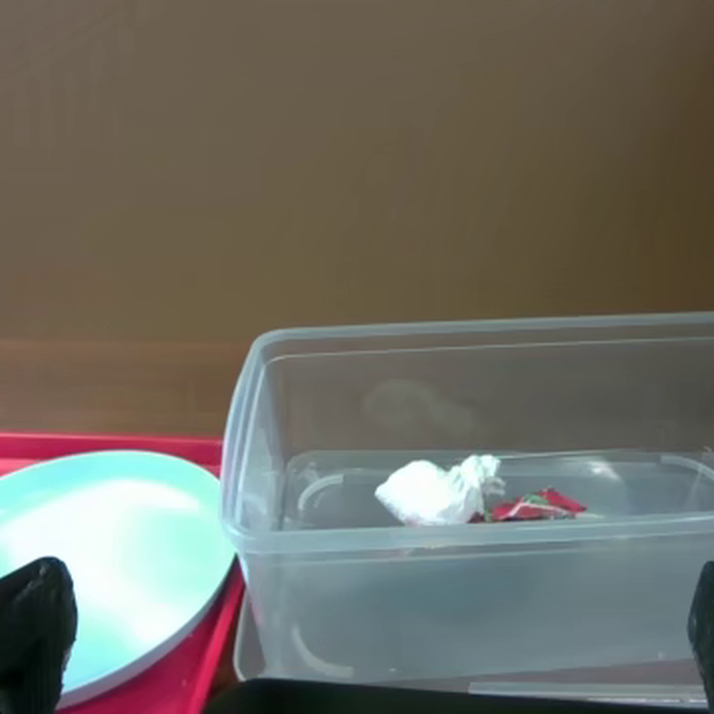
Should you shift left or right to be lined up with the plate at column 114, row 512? left
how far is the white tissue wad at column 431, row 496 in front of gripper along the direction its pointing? 0.223 m
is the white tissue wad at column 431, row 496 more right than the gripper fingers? yes
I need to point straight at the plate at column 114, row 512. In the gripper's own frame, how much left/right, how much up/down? left 0.164 m and down 0.176 m
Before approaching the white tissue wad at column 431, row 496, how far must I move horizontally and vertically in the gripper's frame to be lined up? right 0.026 m and down 0.151 m
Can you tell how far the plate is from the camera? 0.386 m
